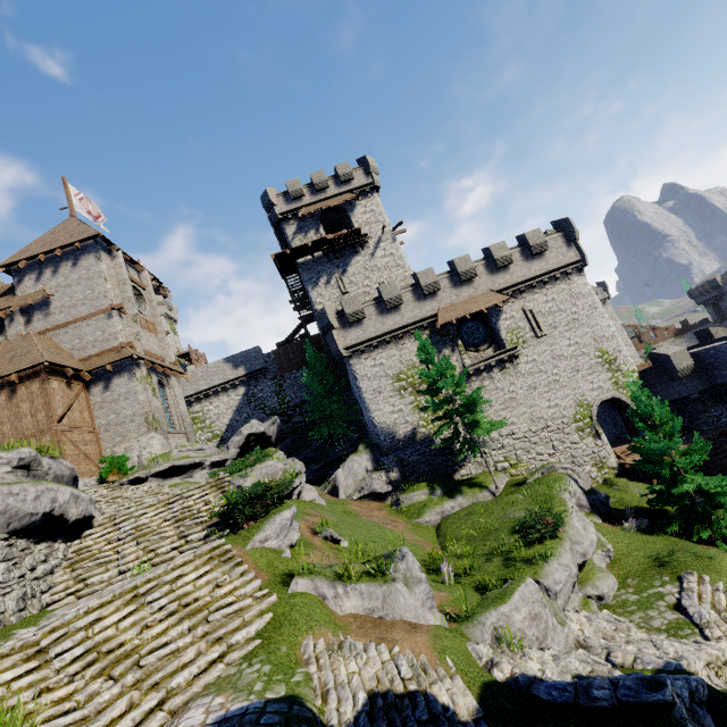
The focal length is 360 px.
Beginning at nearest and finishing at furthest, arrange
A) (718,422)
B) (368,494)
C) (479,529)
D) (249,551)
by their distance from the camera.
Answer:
1. (249,551)
2. (479,529)
3. (368,494)
4. (718,422)

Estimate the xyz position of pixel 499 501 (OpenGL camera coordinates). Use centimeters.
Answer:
(714, -726, -1912)

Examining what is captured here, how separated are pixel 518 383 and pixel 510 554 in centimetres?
1474

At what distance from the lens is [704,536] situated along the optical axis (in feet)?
51.5

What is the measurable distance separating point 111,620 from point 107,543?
18.0ft

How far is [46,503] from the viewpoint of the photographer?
1052cm

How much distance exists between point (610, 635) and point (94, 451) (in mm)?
25665

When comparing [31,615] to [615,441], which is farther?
[615,441]

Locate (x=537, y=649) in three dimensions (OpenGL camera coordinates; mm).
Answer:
(4306, -7055, -8977)

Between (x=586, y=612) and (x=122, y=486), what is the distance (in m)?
21.1

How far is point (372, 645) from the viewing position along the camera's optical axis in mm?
7430

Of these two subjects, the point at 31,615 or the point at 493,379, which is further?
the point at 493,379

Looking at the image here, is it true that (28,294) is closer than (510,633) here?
No

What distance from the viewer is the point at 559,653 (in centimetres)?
907

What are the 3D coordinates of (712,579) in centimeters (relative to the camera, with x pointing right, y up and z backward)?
(1262, -782, -1313)

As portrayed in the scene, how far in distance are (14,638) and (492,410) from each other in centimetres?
2474

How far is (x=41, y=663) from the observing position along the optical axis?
6.64m

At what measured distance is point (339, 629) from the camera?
782 centimetres

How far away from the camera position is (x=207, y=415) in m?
38.9

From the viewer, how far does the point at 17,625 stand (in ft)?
28.2

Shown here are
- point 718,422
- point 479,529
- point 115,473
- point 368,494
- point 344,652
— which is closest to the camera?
point 344,652

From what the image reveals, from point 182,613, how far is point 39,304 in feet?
84.0

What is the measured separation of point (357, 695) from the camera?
605 cm
